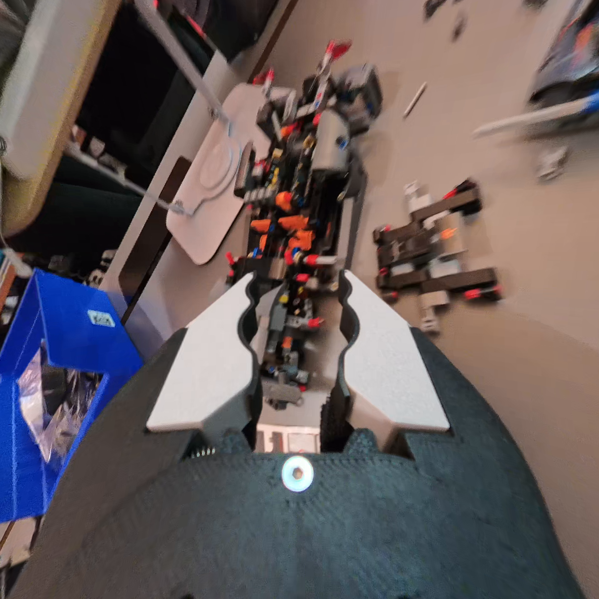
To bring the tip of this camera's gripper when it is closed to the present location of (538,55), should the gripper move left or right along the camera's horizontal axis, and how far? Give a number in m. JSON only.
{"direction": "right", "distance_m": 0.147}

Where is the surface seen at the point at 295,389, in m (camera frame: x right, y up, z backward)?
(-0.003, -0.062, -0.172)

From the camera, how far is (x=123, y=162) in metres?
1.049

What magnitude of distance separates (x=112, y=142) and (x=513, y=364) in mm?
1289

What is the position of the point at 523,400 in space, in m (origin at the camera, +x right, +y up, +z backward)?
(0.114, -0.051, -0.127)

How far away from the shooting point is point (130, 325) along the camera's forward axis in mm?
403

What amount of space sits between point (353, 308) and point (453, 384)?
0.043 m

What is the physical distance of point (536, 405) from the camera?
124 millimetres

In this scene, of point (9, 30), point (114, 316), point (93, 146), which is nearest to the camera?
point (9, 30)

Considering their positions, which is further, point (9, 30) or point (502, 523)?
point (9, 30)

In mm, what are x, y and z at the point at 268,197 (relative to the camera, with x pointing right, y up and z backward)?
(-24, 78, -192)

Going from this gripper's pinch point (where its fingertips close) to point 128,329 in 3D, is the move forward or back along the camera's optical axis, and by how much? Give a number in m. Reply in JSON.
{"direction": "forward", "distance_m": 0.251}

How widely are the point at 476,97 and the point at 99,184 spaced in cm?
179.3

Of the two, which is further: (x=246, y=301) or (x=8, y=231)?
(x=8, y=231)

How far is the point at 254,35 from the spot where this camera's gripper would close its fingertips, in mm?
407

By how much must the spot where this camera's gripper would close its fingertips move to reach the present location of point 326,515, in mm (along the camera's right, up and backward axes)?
(5, -53, 108)

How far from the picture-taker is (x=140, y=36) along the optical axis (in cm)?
82.5

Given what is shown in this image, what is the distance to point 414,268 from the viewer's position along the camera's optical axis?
16.6 centimetres

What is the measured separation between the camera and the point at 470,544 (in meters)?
0.041

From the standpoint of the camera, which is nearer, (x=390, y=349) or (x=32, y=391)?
(x=390, y=349)

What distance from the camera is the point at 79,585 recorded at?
0.037 metres

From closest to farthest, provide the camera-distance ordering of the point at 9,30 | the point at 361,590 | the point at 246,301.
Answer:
the point at 361,590 → the point at 246,301 → the point at 9,30

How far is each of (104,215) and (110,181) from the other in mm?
222

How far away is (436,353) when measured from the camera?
8.1 cm

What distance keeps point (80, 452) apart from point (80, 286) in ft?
1.729

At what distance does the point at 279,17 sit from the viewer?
33.6 centimetres
